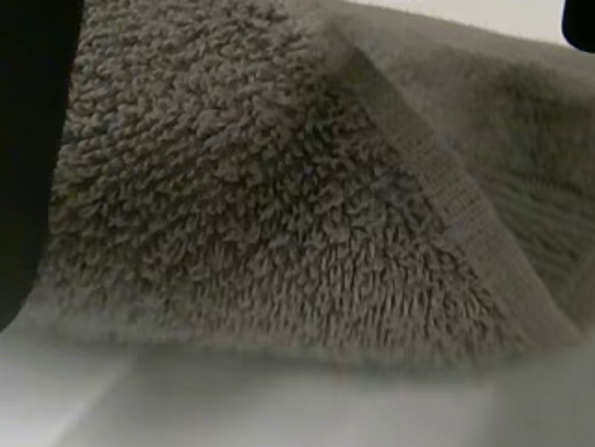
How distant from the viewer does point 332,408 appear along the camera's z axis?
13.0cm

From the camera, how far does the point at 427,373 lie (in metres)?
0.133

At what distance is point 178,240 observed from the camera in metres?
0.164

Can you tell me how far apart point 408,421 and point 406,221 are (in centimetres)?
4.7

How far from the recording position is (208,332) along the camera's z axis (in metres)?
0.149

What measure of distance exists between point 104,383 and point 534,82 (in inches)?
5.47

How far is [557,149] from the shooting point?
0.182 m

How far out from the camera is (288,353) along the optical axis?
0.143 metres

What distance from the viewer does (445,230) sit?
154 millimetres

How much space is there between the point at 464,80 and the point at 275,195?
7.7cm

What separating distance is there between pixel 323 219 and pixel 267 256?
0.59 inches

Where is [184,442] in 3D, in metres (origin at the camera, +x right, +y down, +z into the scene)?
(-0.020, 0.038, 0.129)

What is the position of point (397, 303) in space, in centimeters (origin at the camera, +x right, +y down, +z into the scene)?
(2.0, 1.6, 14.5)

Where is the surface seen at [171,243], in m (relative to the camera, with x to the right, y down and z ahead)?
(-0.027, 0.005, 0.163)

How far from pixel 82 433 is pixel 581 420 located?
88 millimetres

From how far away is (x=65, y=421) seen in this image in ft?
0.448

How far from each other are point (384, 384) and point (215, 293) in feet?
0.138

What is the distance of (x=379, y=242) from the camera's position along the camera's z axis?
0.510ft

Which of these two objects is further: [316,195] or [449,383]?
[316,195]
